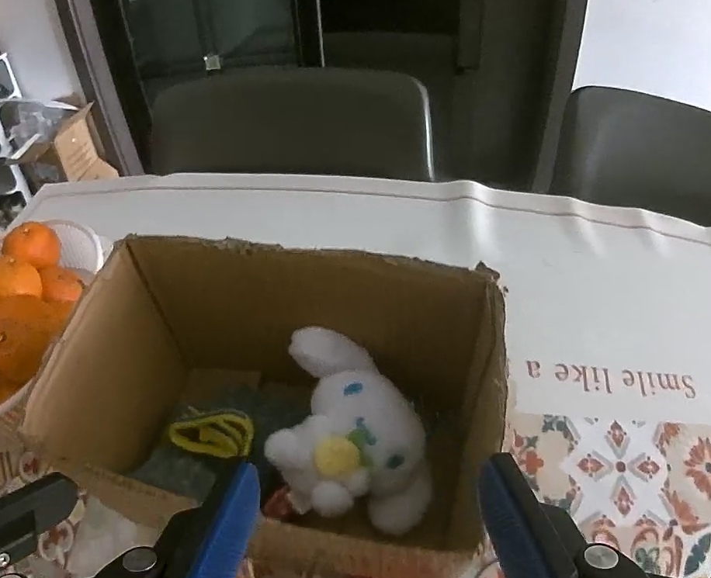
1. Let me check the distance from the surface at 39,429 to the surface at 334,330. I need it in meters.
0.189m.
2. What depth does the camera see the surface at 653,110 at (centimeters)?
53.2cm.
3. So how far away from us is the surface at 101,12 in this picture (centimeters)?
126.5cm.
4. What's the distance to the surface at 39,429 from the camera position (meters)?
0.208m.
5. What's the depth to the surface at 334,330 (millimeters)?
304mm.
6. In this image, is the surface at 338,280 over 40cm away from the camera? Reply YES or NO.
NO.
